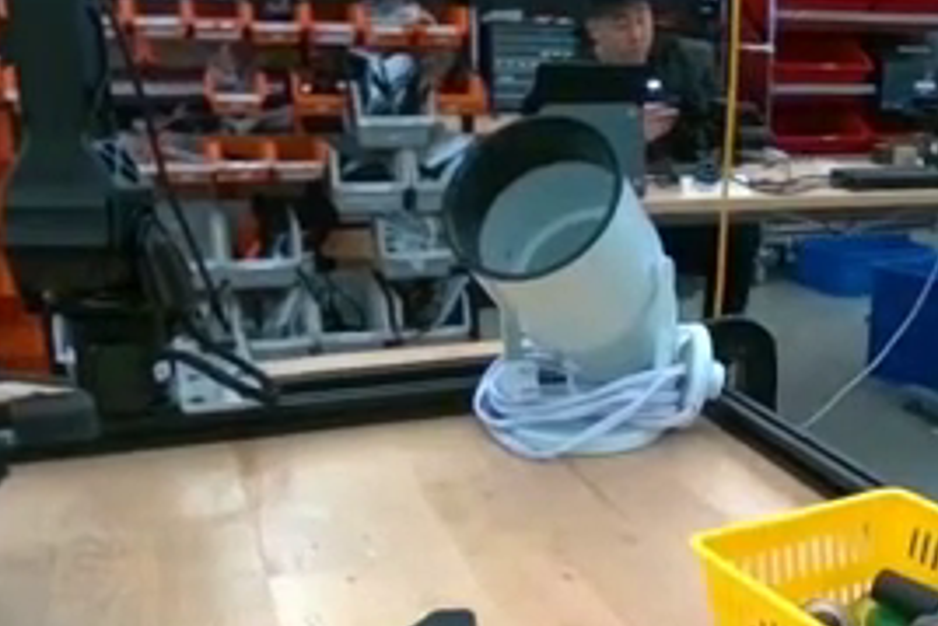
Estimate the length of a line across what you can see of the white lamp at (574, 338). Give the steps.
Actual span ≈ 20.1 cm
Edges: (477, 145), (629, 448)
Span in the image = √((629 - 477)² + (448 - 145)²) = 339 px
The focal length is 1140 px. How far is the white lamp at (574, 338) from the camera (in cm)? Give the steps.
Depth = focal length × actual span / span in the image = 1140 × 20.1 / 339 = 67.6 cm
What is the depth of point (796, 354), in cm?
359.8
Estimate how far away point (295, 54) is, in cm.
215.6
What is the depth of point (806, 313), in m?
3.85
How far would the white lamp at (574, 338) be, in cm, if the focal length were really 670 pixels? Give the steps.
Depth = focal length × actual span / span in the image = 670 × 20.1 / 339 = 39.7 cm
